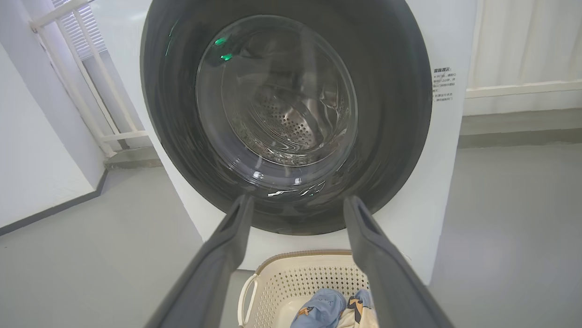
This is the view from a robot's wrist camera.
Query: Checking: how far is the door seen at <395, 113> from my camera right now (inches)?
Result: ~12.3 in
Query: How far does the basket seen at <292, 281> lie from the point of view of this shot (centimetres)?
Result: ~55.4 cm
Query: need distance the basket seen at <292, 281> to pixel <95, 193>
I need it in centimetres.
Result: ~140.8 cm
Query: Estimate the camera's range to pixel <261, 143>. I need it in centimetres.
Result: ~47.4 cm
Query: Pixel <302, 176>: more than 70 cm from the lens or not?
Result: No
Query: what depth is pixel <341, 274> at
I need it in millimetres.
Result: ~529 mm
